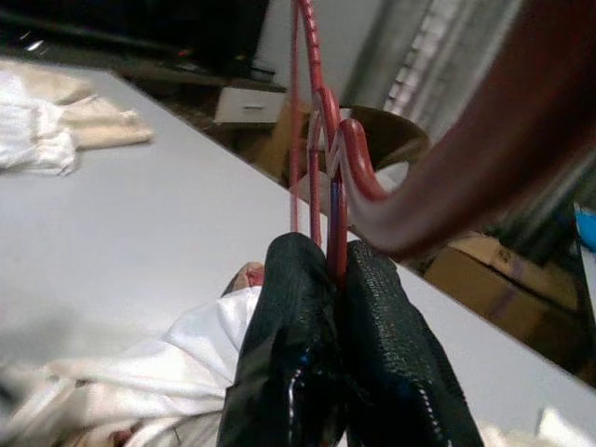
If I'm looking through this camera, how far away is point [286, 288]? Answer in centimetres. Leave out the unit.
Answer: 6.8
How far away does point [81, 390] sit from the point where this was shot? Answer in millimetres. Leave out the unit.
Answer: 243
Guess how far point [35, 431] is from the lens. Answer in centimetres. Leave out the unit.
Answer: 22.9
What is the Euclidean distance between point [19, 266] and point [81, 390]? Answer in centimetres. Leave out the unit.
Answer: 23.9
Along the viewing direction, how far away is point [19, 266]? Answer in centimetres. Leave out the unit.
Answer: 40.6
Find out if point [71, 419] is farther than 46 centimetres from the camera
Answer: No.
